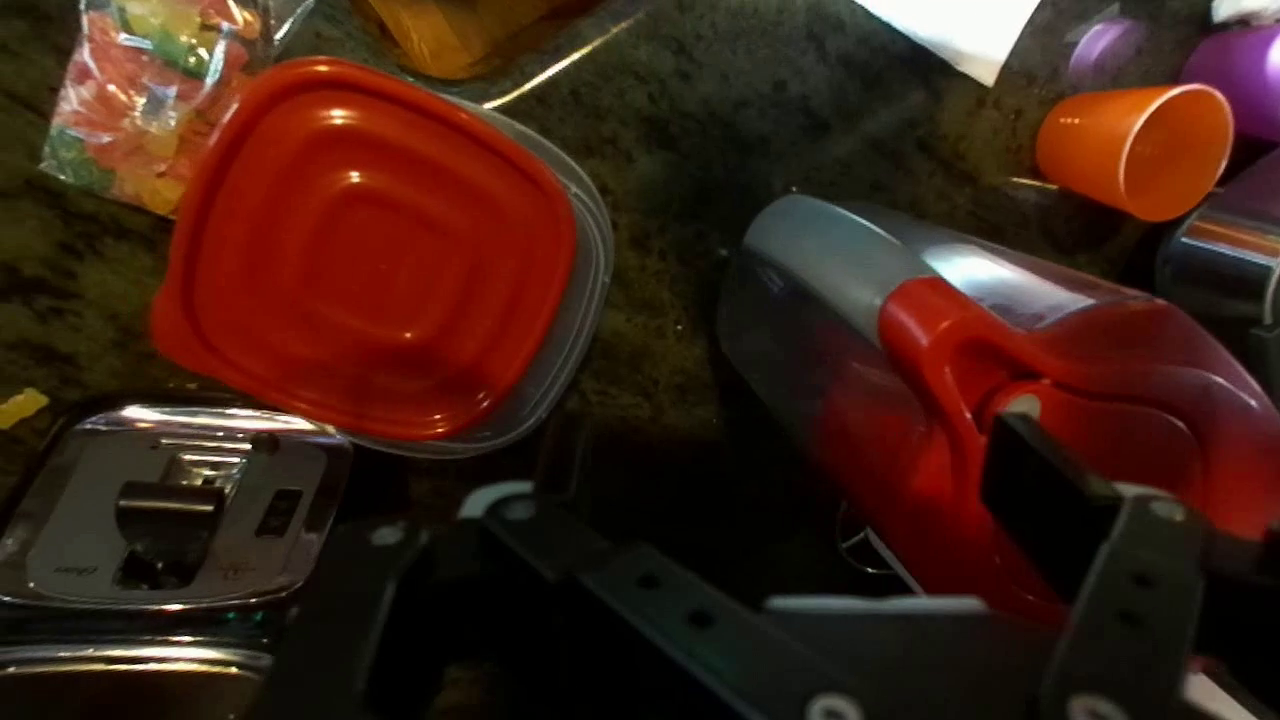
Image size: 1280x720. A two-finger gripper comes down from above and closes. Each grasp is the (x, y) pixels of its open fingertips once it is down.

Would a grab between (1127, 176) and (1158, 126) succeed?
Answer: No

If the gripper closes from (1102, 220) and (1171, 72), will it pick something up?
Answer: Yes

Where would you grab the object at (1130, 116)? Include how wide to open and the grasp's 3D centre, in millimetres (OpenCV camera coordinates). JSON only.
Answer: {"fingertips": [[1107, 222], [1165, 70]], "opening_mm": 90, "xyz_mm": [298, -131, 448]}

